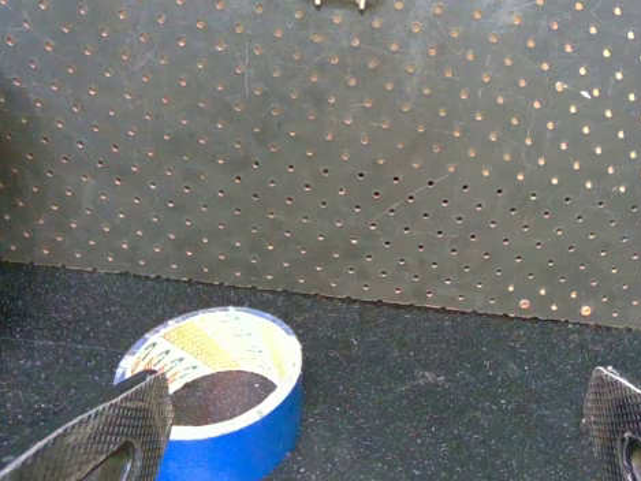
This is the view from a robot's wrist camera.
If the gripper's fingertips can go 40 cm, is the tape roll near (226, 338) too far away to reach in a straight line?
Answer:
no
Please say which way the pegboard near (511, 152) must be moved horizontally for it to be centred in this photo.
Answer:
left
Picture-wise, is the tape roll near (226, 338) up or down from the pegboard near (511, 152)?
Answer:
down
